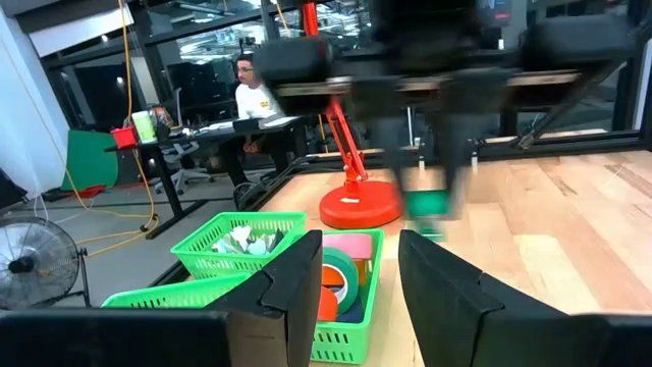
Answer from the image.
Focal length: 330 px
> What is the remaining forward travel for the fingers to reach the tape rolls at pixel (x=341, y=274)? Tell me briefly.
16.8 cm.
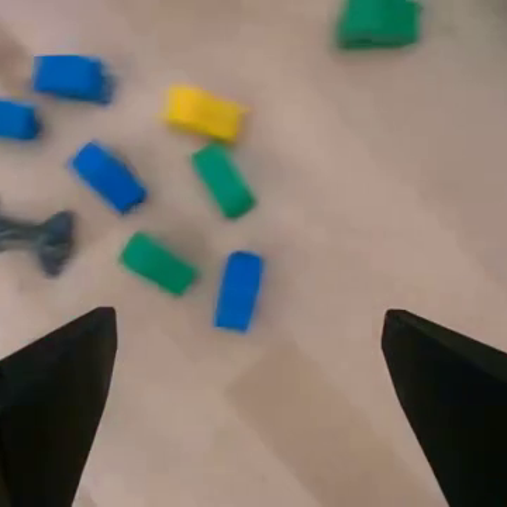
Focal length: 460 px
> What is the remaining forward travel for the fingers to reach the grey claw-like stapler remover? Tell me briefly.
13.6 cm.
